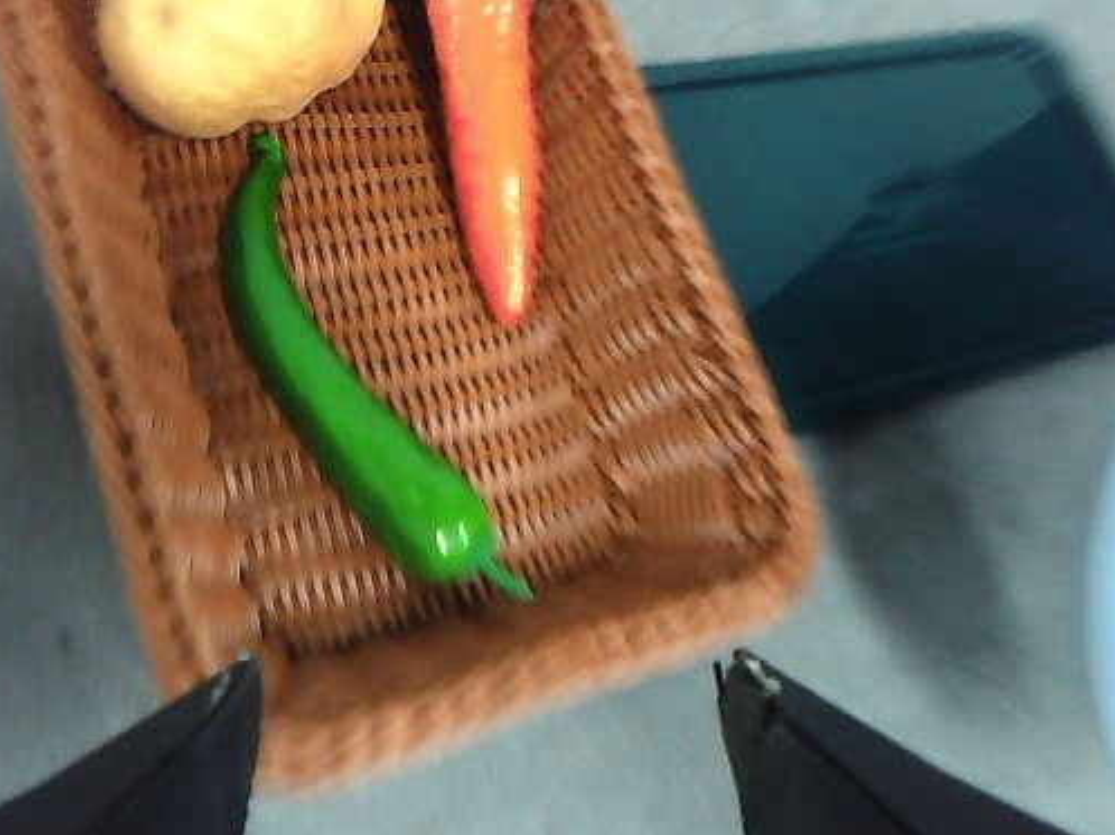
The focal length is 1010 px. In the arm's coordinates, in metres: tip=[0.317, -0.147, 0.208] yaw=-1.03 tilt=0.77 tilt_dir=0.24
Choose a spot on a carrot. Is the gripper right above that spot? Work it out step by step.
Carrot: at (482, 99)
Going straight down, the gripper lands at: (349, 778)
Error right in the picture ≈ 0.034 m
Error up in the picture ≈ 0.219 m
Picture right, in the arm's axes = (cos(yaw), sin(yaw)) = (cos(-1.03), sin(-1.03)) = (0.515, -0.857)
Picture up, in the arm's axes = (-sin(yaw), cos(yaw)) = (0.857, 0.515)
Move = error right × picture right + error up × picture up = 0.034 × (0.515, -0.857) + 0.219 × (0.857, 0.515) = (0.205, 0.084) m
Goal = tip + move = (0.317, -0.147) + (0.205, 0.084) = (0.522, -0.063) m
Distance to move = √(0.205² + 0.084²) = 0.222 m
Lined up (within 0.02 m)? 0.222 ≥ 0.02, so no
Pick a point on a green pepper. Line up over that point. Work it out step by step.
Green pepper: at (332, 404)
Going straight down, the gripper lands at: (349, 778)
Error right in the picture ≈ -0.009 m
Error up in the picture ≈ 0.108 m
Picture right, in the arm's axes = (cos(yaw), sin(yaw)) = (cos(-1.03), sin(-1.03)) = (0.515, -0.857)
Picture up, in the arm's axes = (-sin(yaw), cos(yaw)) = (0.857, 0.515)
Move = error right × picture right + error up × picture up = -0.009 × (0.515, -0.857) + 0.108 × (0.857, 0.515) = (0.088, 0.063) m
Goal = tip + move = (0.317, -0.147) + (0.088, 0.063) = (0.405, -0.084) m
Distance to move = √(0.088² + 0.063²) = 0.108 m
Lined up before moving (within 0.02 m)? 0.108 ≥ 0.02, so no
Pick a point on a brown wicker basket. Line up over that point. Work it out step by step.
Brown wicker basket: at (101, 283)
Going straight down, the gripper lands at: (349, 778)
Error right in the picture ≈ -0.072 m
Error up in the picture ≈ 0.123 m
Picture right, in the arm's axes = (cos(yaw), sin(yaw)) = (cos(-1.03), sin(-1.03)) = (0.515, -0.857)
Picture up, in the arm's axes = (-sin(yaw), cos(yaw)) = (0.857, 0.515)
Move = error right × picture right + error up × picture up = -0.072 × (0.515, -0.857) + 0.123 × (0.857, 0.515) = (0.068, 0.125) m
Goal = tip + move = (0.317, -0.147) + (0.068, 0.125) = (0.385, -0.022) m
Distance to move = √(0.068² + 0.125²) = 0.142 m
Lined up before moving (within 0.02 m)? 0.142 ≥ 0.02, so no
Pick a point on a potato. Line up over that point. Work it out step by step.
Potato: at (240, 23)
Going straight down, the gripper lands at: (349, 778)
Error right in the picture ≈ -0.045 m
Error up in the picture ≈ 0.214 m
Picture right, in the arm's axes = (cos(yaw), sin(yaw)) = (cos(-1.03), sin(-1.03)) = (0.515, -0.857)
Picture up, in the arm's axes = (-sin(yaw), cos(yaw)) = (0.857, 0.515)
Move = error right × picture right + error up × picture up = -0.045 × (0.515, -0.857) + 0.214 × (0.857, 0.515) = (0.160, 0.149) m
Goal = tip + move = (0.317, -0.147) + (0.160, 0.149) = (0.477, 0.002) m
Distance to move = √(0.160² + 0.149²) = 0.219 m
Lined up before moving (within 0.02 m)? 0.219 ≥ 0.02, so no
